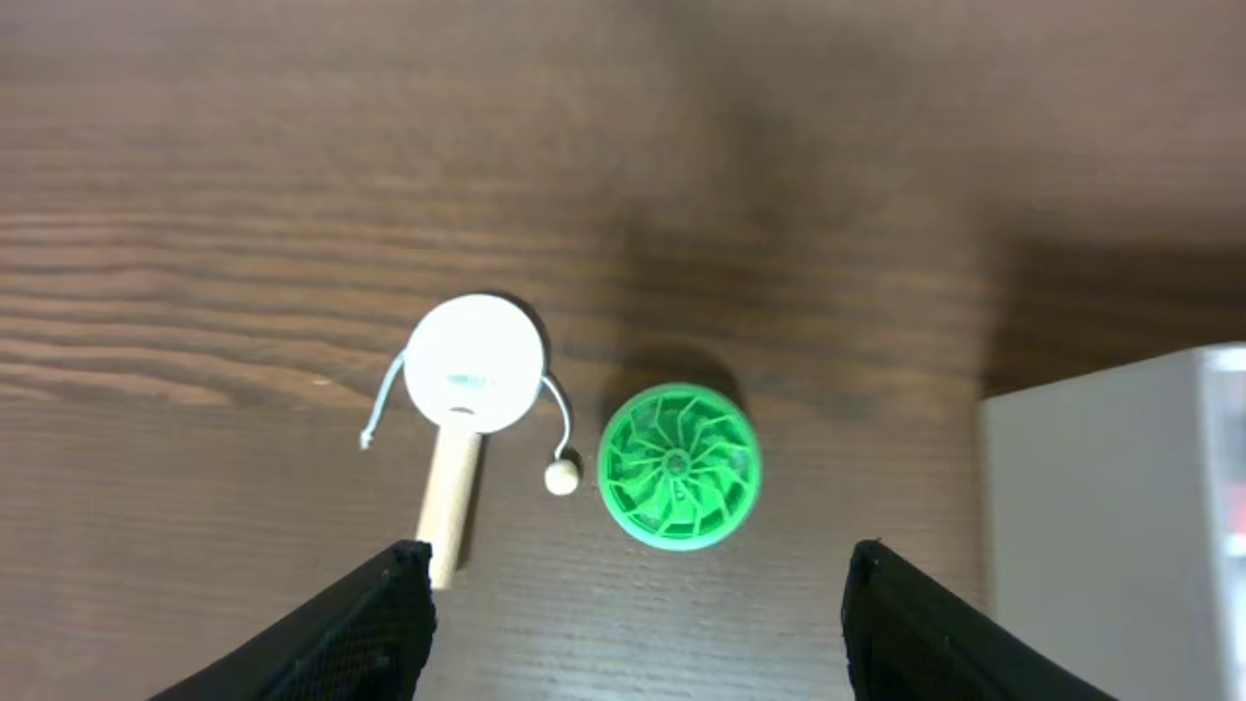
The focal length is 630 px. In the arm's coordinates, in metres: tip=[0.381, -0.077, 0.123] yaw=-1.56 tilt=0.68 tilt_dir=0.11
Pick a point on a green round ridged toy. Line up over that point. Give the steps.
Green round ridged toy: at (682, 454)
Going straight down, the gripper lands at: (650, 535)
Gap right in the picture ≈ 0.010 m
Gap up in the picture ≈ 0.025 m
Picture right, in the arm's axes = (cos(yaw), sin(yaw)) = (cos(-1.56), sin(-1.56)) = (0.011, -1.000)
Picture up, in the arm's axes = (-sin(yaw), cos(yaw)) = (1.000, 0.011)
Move = gap right * picture right + gap up * picture up = 0.010 * (0.011, -1.000) + 0.025 * (1.000, 0.011) = (0.025, -0.010) m
New position = tip + move = (0.381, -0.077) + (0.025, -0.010) = (0.406, -0.087) m
Length of the move = sqrt(0.025^2 + (-0.010)^2) = 0.027 m
Lined up before moving (within 0.02 m)? 0.027 >= 0.02, so no
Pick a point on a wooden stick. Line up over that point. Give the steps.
Wooden stick: at (452, 476)
Going straight down, the gripper lands at: (650, 535)
Gap right in the picture ≈ -0.068 m
Gap up in the picture ≈ 0.018 m
Picture right, in the arm's axes = (cos(yaw), sin(yaw)) = (cos(-1.56), sin(-1.56)) = (0.011, -1.000)
Picture up, in the arm's axes = (-sin(yaw), cos(yaw)) = (1.000, 0.011)
Move = gap right * picture right + gap up * picture up = -0.068 * (0.011, -1.000) + 0.018 * (1.000, 0.011) = (0.017, 0.068) m
New position = tip + move = (0.381, -0.077) + (0.017, 0.068) = (0.398, -0.009) m
Length of the move = sqrt(0.017^2 + 0.068^2) = 0.070 m
Lined up before moving (within 0.02 m)? 0.070 >= 0.02, so no
